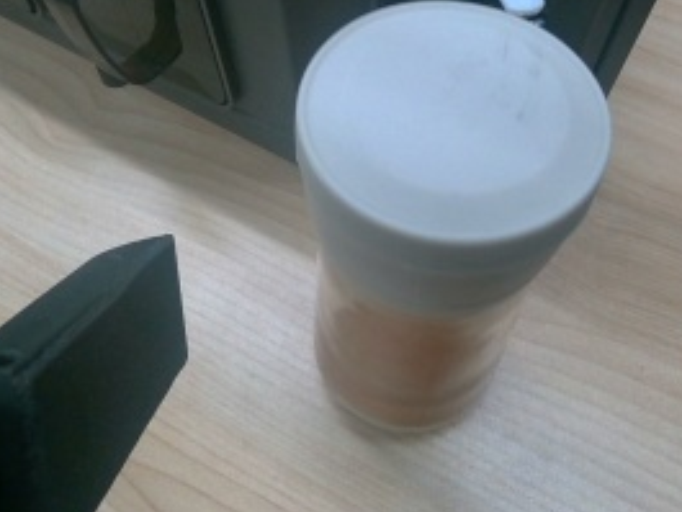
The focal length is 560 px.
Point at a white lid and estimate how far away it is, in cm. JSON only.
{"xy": [454, 122], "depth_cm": 9.1}
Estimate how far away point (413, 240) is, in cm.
8.3
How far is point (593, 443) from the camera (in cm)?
18.5
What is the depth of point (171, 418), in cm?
18.3
